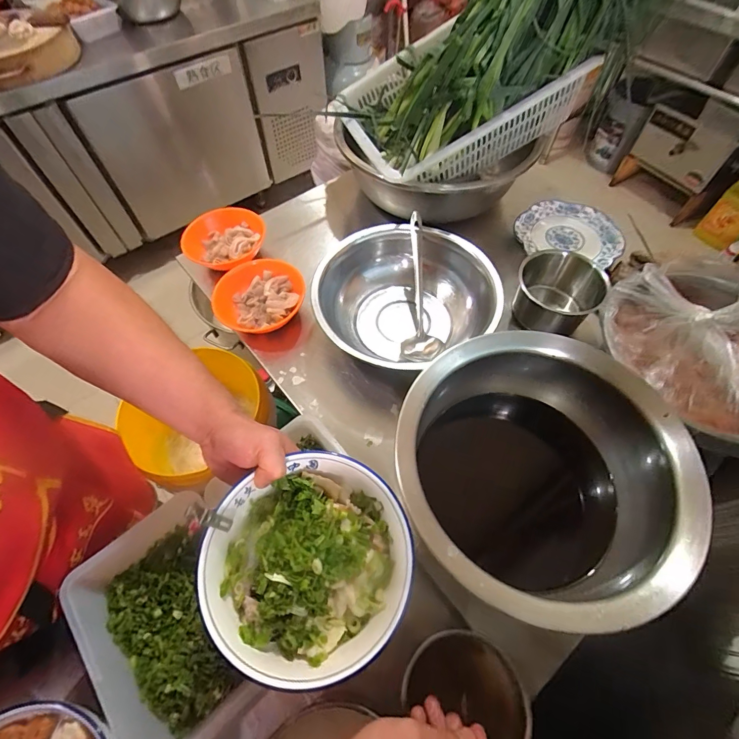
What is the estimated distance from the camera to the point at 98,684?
1.320ft

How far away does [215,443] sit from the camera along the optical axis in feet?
1.328

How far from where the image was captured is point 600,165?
6.801ft

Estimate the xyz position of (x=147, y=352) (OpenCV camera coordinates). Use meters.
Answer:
(-0.229, -0.018, 0.400)

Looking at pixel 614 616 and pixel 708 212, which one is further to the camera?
pixel 708 212

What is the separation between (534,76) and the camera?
0.612 meters

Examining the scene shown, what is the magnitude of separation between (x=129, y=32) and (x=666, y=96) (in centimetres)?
206.7

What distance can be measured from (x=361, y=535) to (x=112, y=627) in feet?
1.052

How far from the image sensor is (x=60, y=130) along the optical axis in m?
1.356

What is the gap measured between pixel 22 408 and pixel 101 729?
337 mm

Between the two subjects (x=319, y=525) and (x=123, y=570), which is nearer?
(x=319, y=525)

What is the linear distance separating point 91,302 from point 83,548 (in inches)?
12.86

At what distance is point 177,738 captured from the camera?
1.385 feet

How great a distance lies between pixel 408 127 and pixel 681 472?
639mm

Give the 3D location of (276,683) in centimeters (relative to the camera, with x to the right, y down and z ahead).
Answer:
(-7.7, 26.1, 32.3)

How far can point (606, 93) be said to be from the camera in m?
1.661

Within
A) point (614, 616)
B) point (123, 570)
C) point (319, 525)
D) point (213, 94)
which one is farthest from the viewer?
point (213, 94)

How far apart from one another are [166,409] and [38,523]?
0.504 ft

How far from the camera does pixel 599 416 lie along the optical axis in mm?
452

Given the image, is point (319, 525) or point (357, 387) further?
point (357, 387)

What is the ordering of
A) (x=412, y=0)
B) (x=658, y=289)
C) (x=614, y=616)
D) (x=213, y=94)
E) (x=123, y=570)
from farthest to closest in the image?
(x=412, y=0) → (x=213, y=94) → (x=658, y=289) → (x=123, y=570) → (x=614, y=616)

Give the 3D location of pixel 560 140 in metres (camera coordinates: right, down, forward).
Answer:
(1.088, -1.300, 2.206)

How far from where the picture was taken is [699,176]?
172.2cm
